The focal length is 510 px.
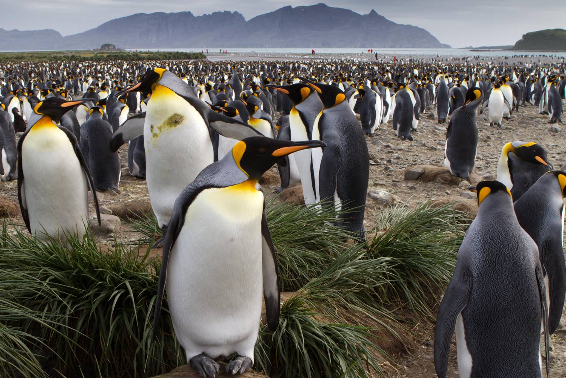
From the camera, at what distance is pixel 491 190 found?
8.33 ft

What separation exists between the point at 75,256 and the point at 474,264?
6.80ft

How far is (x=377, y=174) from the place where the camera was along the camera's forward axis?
8205 millimetres

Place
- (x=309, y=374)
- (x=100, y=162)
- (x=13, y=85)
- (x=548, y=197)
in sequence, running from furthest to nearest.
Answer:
(x=13, y=85) → (x=100, y=162) → (x=548, y=197) → (x=309, y=374)

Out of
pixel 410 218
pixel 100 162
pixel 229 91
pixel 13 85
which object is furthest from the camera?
pixel 13 85

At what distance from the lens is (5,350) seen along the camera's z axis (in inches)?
83.7

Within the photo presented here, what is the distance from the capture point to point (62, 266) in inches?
109

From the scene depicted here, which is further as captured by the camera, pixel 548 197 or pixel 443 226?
pixel 443 226

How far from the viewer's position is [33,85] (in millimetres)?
23832

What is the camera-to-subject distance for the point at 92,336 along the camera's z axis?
103 inches

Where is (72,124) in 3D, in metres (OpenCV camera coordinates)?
(-3.38, -1.03, 8.12)

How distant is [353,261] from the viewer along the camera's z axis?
139 inches

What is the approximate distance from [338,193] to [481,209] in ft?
7.38

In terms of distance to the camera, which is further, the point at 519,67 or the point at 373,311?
the point at 519,67

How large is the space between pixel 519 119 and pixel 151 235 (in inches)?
569

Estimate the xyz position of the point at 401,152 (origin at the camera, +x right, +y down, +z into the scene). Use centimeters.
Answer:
(236, -73, 1015)

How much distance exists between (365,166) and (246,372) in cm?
278

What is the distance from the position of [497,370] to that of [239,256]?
4.28 ft

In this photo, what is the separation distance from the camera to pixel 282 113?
54.0ft

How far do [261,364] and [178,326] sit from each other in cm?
54

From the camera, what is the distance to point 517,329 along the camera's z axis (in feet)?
7.71

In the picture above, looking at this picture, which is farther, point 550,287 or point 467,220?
point 467,220

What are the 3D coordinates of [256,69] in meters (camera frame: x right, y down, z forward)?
(-2.00, -9.07, 38.78)
